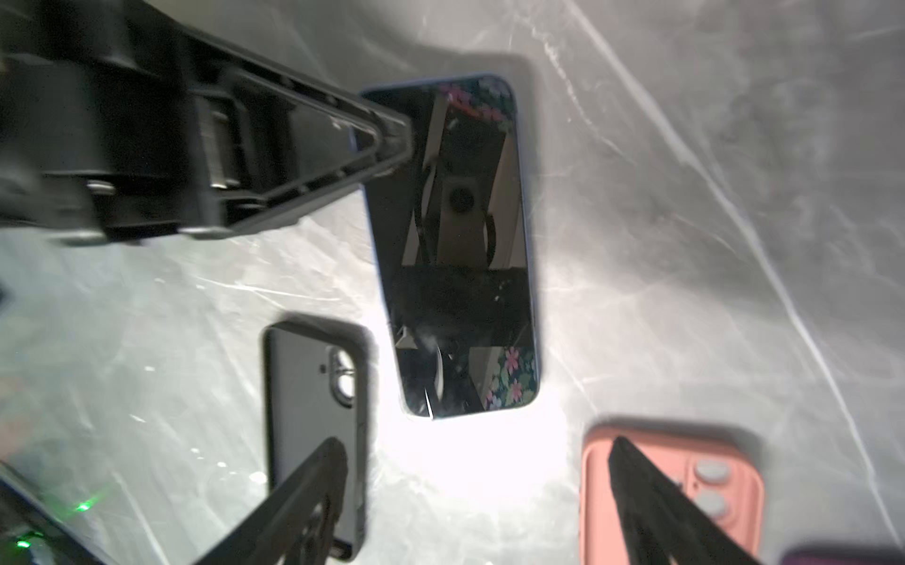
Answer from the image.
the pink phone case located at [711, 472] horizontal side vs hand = right
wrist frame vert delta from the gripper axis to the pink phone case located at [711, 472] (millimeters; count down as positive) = 62
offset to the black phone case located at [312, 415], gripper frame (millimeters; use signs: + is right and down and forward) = (-106, 88, 90)
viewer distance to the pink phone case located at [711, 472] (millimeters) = 153
